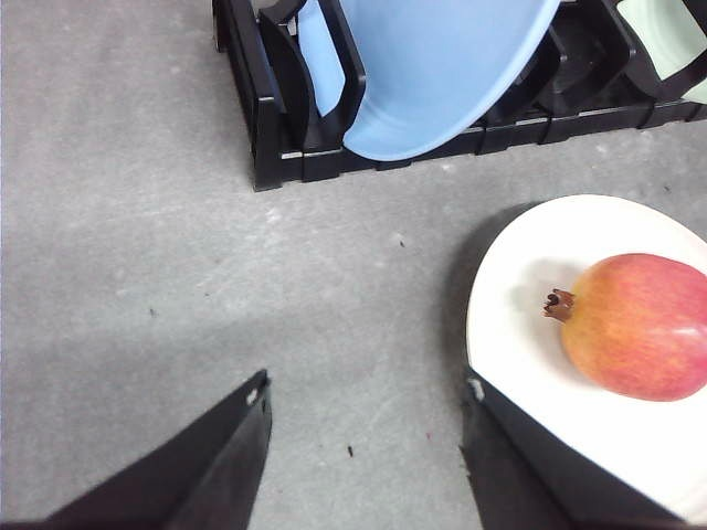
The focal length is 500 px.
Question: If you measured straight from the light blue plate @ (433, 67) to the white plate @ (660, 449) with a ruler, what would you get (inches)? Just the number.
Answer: 10.0

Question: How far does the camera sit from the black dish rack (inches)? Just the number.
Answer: 13.6

